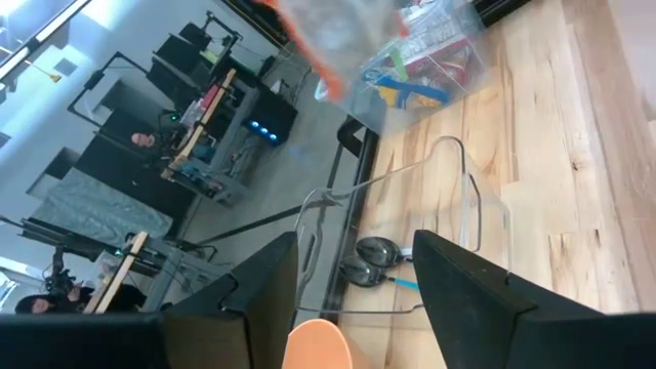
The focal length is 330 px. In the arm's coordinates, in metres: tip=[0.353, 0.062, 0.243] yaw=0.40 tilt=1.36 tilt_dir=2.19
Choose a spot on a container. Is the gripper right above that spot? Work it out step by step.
Container: pixel (424, 71)
Where the gripper would land: below the picture
Error right in the picture ≈ 0.032 m
Error up in the picture ≈ 0.415 m
Picture right, in the arm's axes = (cos(yaw), sin(yaw)) = (cos(0.40), sin(0.40)) = (0.921, 0.389)
Picture up, in the arm's axes = (-sin(yaw), cos(yaw)) = (-0.389, 0.921)
Move = error right · picture right + error up · picture up = 0.032 · (0.921, 0.389) + 0.415 · (-0.389, 0.921) = (-0.132, 0.395) m
Target = tip + move = (0.353, 0.062) + (-0.132, 0.395) = (0.221, 0.457) m
Length of the move = √((-0.132)² + 0.395²) = 0.416 m
Lined up (within 0.02 m)? 0.416 ≥ 0.02, so no
